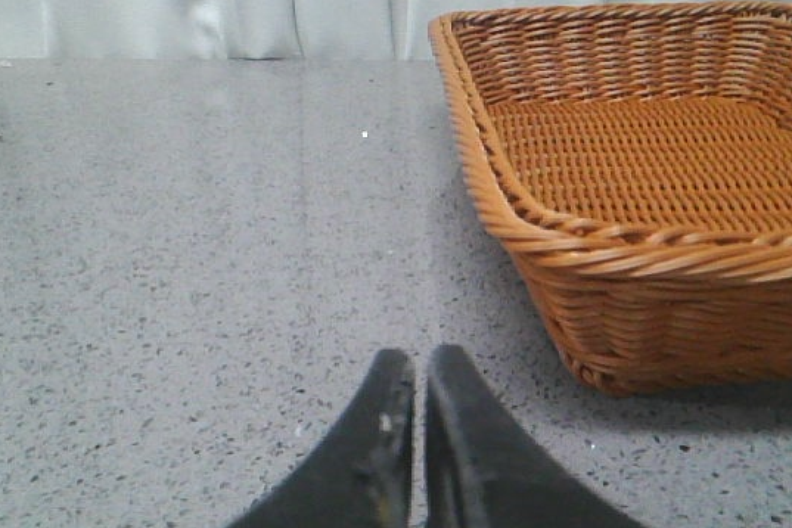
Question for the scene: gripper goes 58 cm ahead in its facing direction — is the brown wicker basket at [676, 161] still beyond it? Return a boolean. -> false
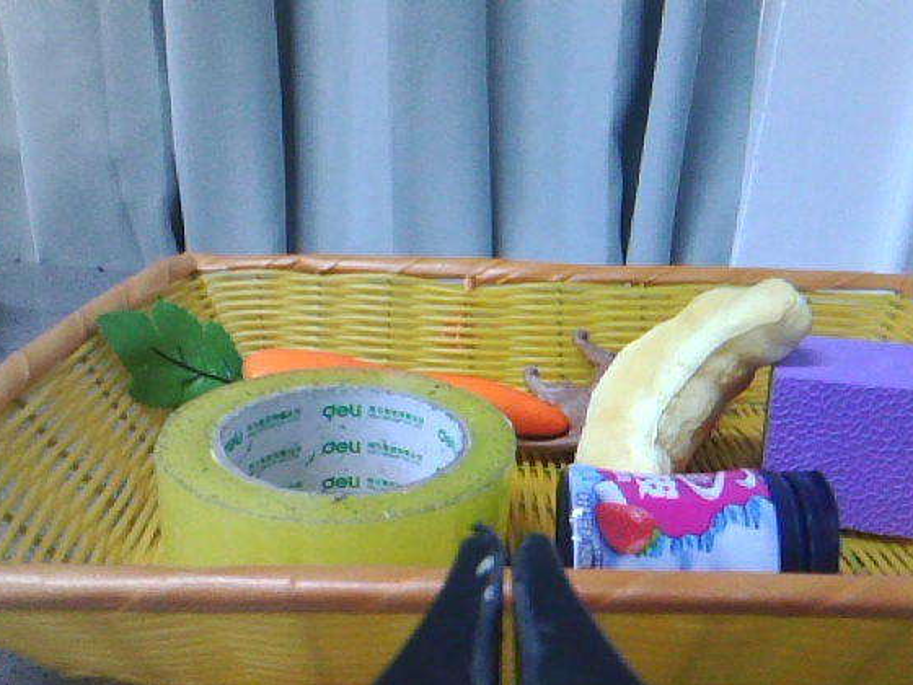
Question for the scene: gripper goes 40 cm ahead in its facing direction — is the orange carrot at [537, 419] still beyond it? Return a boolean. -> false
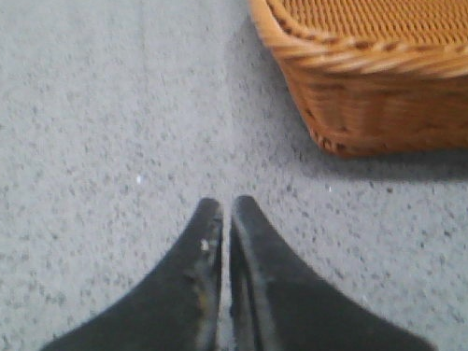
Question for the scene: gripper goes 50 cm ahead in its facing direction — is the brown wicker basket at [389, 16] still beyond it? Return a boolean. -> false
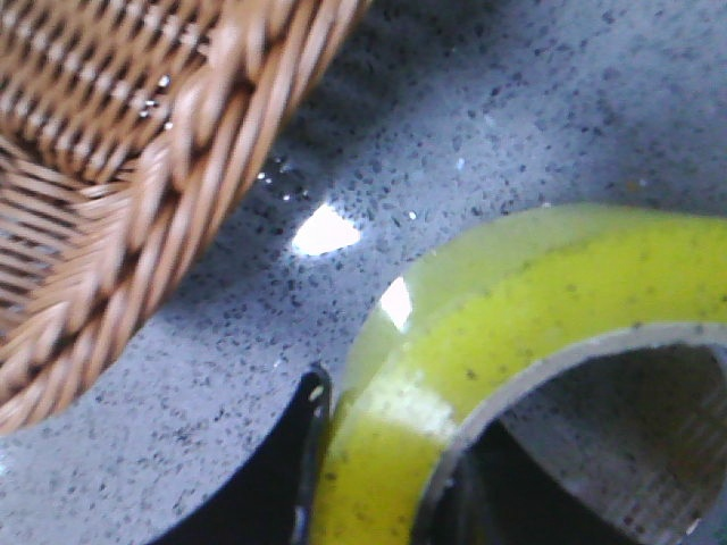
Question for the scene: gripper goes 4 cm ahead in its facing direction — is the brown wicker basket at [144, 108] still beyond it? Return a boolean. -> true
